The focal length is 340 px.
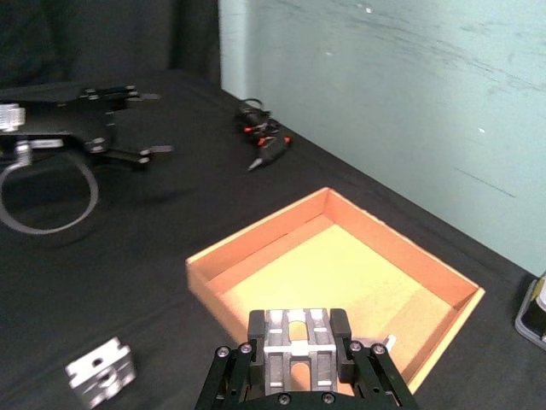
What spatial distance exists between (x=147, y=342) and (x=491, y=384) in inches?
11.74

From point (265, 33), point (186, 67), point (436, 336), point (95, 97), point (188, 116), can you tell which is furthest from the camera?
point (265, 33)

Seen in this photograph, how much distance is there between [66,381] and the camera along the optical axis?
9.86 inches

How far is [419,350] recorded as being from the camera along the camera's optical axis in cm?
30.3

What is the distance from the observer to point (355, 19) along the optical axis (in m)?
0.750

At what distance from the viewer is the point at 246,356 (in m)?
0.132

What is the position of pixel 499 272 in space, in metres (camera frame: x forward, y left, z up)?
(0.396, -0.270, -0.080)

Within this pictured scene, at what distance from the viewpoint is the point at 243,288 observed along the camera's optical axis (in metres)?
0.333

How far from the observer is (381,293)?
34.9 cm

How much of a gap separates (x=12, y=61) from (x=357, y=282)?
0.769 metres

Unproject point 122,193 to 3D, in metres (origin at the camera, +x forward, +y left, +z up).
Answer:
(0.425, 0.190, 0.016)

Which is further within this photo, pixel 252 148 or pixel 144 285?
pixel 252 148

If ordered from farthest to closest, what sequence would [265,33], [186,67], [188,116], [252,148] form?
[265,33], [186,67], [188,116], [252,148]

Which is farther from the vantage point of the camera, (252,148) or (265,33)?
(265,33)

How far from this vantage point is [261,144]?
0.522 metres

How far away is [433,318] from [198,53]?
0.869 meters

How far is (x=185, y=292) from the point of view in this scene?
324mm

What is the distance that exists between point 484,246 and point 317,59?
63.5cm

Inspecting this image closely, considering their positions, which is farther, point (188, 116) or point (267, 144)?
point (188, 116)

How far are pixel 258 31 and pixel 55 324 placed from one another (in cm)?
95.7

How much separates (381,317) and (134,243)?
267mm

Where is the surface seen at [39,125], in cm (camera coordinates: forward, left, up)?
(30.3, 21.2, 7.3)

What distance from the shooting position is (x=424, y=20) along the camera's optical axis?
0.641m
